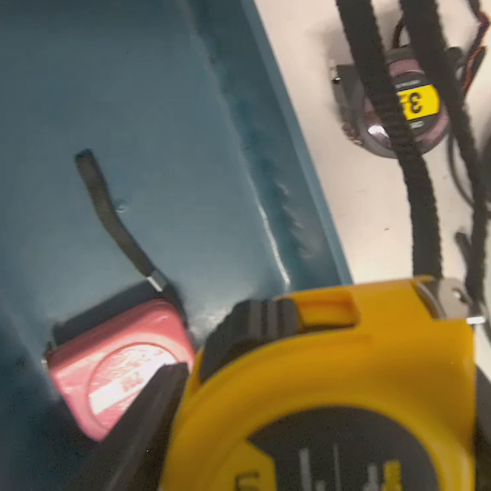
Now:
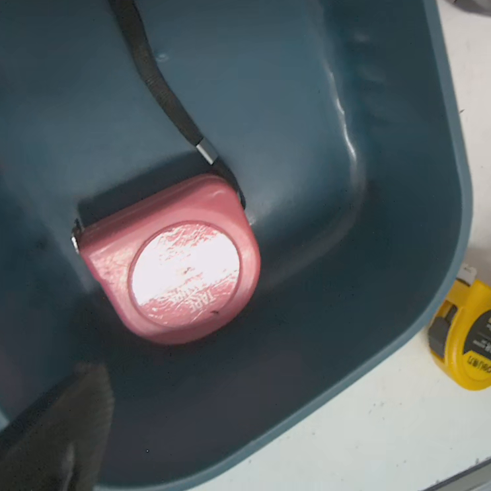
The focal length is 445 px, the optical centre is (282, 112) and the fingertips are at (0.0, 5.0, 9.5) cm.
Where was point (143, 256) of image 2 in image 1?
[98, 373]
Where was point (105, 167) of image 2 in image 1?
[76, 296]
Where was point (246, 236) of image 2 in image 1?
[186, 352]
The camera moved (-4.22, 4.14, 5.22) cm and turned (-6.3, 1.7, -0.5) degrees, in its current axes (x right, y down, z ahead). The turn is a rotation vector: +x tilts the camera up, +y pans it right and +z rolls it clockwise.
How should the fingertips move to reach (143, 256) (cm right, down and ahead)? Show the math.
Same point in image 1: (98, 373)
Lens distortion: small, but non-square pixels can throw off triangulation
Estimated depth ≈ 17.4 cm
Right of the camera ≈ -5.5 cm
Down from the camera ≈ 5.3 cm
Offset = (right, down, depth) - fingertips = (-5.5, 5.3, 17.4) - (0.0, 5.0, 9.5) = (-5.5, 0.3, 7.9) cm
If I closed now, would that point be between the fingertips? no
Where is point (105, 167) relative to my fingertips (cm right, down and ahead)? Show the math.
Same point in image 1: (76, 296)
Lens distortion: small, but non-square pixels can throw off triangulation
Estimated depth ≈ 18.1 cm
Right of the camera = (x - centre x) * depth / focal length = (105 - 282) * 18.1 / 445 = -7.2 cm
Down from the camera = (y - centre y) * depth / focal length = (167 - 112) * 18.1 / 445 = 2.2 cm
Offset = (right, down, depth) - fingertips = (-7.2, 2.2, 18.1) - (0.0, 5.0, 9.5) = (-7.2, -2.8, 8.6) cm
If I closed now, would that point be between the fingertips? no
